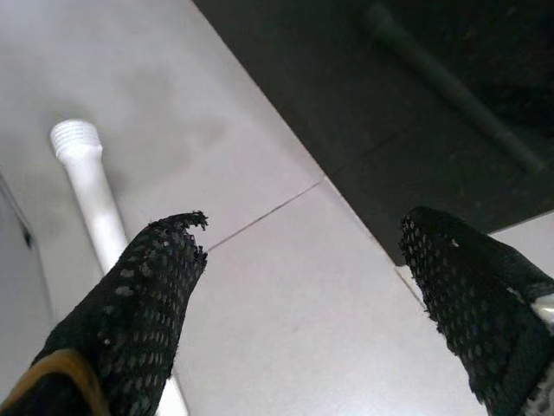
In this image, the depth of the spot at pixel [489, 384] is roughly seven centimetres.
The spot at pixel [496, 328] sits six centimetres from the camera.
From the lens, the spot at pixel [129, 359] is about six centimetres away.
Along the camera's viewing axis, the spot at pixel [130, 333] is six centimetres out.
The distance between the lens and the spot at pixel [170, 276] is eight centimetres.
